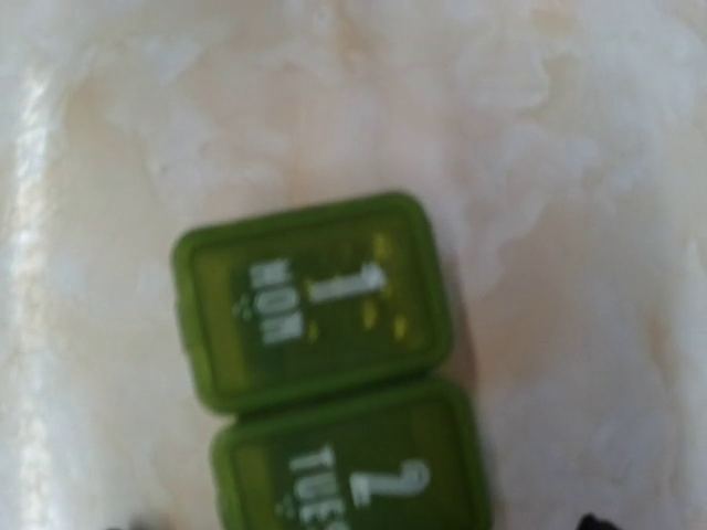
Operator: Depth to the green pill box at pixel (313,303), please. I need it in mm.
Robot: It's 83 mm away.
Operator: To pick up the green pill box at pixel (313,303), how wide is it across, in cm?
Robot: It's about 2.8 cm across.
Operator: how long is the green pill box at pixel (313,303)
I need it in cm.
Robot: Probably 4.0 cm.
